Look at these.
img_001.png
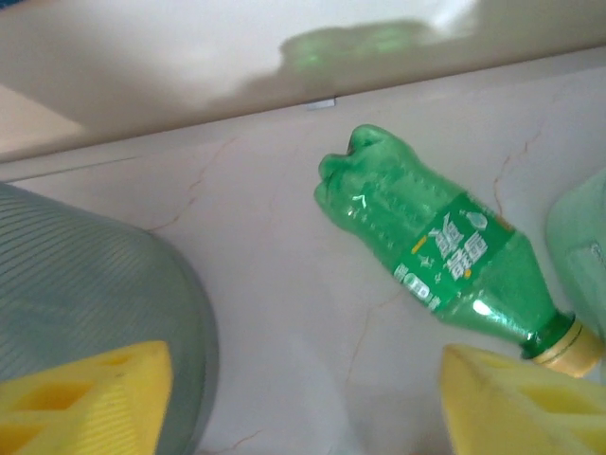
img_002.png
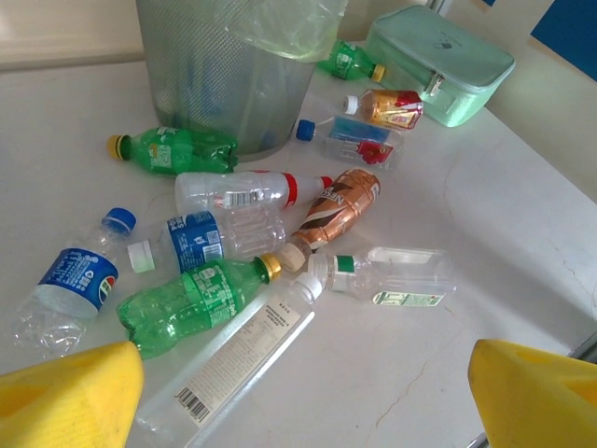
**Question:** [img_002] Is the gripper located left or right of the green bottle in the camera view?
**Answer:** right

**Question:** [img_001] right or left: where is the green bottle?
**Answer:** right

